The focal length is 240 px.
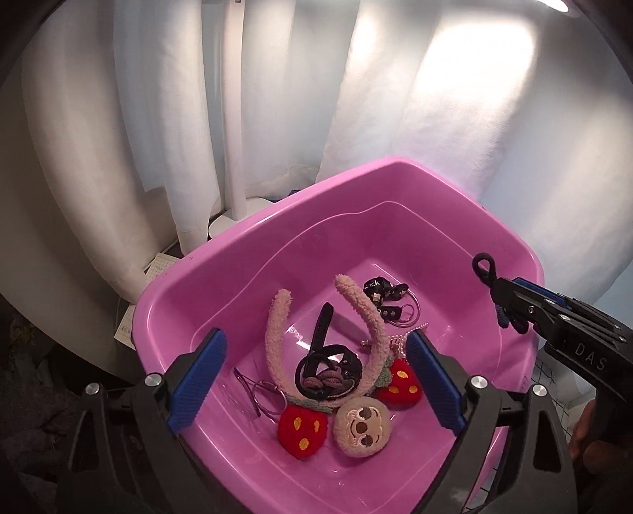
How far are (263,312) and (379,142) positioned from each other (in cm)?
31.4

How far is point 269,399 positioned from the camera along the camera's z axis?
0.858 ft

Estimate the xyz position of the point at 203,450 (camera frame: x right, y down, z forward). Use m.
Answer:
(-0.057, 0.093, 0.085)

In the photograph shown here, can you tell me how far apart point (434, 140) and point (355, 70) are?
140mm

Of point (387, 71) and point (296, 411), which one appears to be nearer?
point (296, 411)

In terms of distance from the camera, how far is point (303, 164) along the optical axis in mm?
446

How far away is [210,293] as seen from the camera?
0.179 meters

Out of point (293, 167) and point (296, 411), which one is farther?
point (293, 167)

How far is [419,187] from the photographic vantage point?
0.966 ft

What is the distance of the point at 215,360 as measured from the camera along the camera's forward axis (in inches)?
3.77

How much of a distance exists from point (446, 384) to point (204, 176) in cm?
34.5

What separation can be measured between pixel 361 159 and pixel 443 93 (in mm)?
192

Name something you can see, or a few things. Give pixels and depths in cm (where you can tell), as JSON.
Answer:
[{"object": "pink tub", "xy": [246, 238], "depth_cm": 17.9}, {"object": "fuzzy pink headband", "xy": [277, 339], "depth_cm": 25.1}, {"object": "mauve knotted hair tie", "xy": [325, 380]}, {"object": "black watch", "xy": [319, 332], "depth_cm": 31.4}, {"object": "lanyard", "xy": [379, 288], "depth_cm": 34.6}]

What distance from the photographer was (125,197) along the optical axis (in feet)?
0.856

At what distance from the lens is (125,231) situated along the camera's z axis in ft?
0.928

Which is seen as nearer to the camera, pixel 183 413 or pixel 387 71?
pixel 183 413

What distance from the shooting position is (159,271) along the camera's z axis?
1.156ft

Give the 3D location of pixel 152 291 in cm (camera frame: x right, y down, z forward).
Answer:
(-11.0, 1.8, 13.5)
